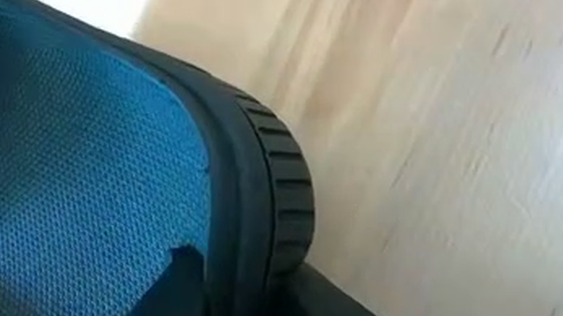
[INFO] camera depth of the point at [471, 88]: 12.3 cm
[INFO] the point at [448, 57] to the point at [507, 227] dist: 4.0 cm
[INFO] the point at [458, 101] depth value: 12.3 cm
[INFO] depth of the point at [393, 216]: 12.1 cm
